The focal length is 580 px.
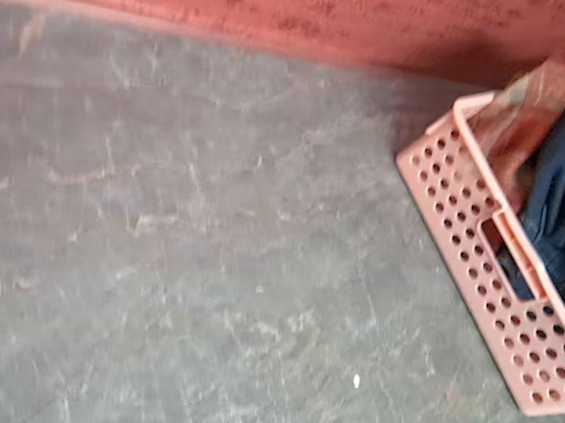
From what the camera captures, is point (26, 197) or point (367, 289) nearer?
point (26, 197)

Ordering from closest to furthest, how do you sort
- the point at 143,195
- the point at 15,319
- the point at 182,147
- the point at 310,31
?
the point at 15,319
the point at 143,195
the point at 182,147
the point at 310,31

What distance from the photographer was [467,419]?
51.1cm

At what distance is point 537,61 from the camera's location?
0.758 metres

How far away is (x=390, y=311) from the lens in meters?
0.508

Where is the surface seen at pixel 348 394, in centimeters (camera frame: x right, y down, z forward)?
(4.4, 12.6, 44.8)

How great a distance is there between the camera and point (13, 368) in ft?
1.016

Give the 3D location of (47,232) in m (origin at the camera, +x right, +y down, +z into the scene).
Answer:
(-0.152, 0.013, 0.352)

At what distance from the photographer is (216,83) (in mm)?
492

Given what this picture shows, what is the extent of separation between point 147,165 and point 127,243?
6.3 centimetres

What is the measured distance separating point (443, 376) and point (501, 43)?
0.366 m

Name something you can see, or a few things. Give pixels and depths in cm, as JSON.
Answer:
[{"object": "rust-red plaid skirt", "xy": [530, 113], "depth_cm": 55.4}, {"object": "pink basket", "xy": [492, 268], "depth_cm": 53.9}]

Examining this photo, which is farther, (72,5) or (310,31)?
(310,31)

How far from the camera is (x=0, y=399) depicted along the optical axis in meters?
0.300

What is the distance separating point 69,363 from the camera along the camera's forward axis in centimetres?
33.1

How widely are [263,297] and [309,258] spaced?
5.9cm

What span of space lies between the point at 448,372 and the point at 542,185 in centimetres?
16.4

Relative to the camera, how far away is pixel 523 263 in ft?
1.658
